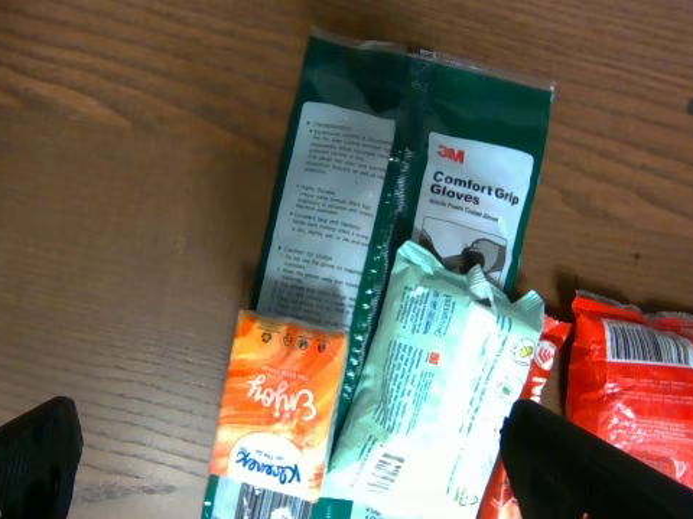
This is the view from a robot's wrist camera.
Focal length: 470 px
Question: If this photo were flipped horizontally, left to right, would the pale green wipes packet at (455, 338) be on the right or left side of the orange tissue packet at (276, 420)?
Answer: left

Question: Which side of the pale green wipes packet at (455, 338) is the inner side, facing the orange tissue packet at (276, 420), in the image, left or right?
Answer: left

